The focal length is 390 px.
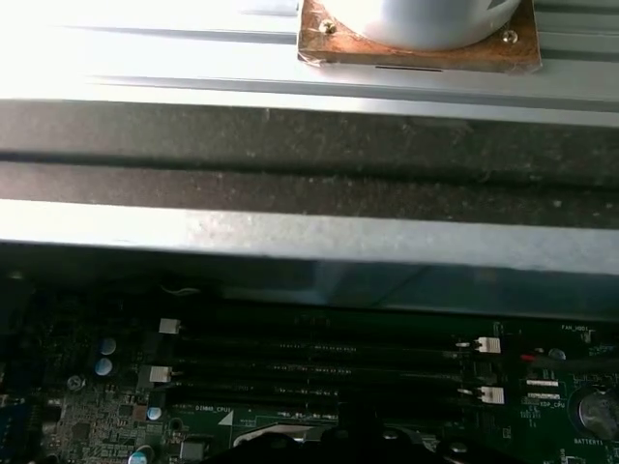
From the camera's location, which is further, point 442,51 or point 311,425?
point 442,51

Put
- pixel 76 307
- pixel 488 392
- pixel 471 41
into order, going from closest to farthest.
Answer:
1. pixel 488 392
2. pixel 76 307
3. pixel 471 41

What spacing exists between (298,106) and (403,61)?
2.96 inches

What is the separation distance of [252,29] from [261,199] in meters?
0.259

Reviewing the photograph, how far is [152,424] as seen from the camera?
0.174 meters

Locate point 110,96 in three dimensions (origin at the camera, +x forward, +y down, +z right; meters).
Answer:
(0.248, -0.091, -0.129)

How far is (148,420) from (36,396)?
5.4cm

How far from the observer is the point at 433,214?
0.045 metres

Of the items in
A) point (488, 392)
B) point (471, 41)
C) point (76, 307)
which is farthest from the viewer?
point (471, 41)

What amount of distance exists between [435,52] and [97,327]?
0.833ft

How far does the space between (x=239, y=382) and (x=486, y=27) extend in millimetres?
253

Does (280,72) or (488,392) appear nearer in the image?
(488,392)

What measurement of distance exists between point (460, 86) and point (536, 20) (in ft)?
0.263

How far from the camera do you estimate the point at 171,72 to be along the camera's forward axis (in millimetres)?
252

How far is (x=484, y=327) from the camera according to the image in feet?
0.605

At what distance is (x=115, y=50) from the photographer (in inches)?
10.12

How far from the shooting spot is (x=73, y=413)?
6.89 inches

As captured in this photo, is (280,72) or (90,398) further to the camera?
(280,72)

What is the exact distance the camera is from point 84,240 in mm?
44

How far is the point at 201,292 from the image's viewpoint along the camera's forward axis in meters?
0.179

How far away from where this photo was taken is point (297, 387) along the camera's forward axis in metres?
0.177

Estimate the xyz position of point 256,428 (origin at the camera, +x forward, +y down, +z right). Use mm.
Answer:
(173, 87, -24)

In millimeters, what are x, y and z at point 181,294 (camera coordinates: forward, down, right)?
(180, 27, -60)
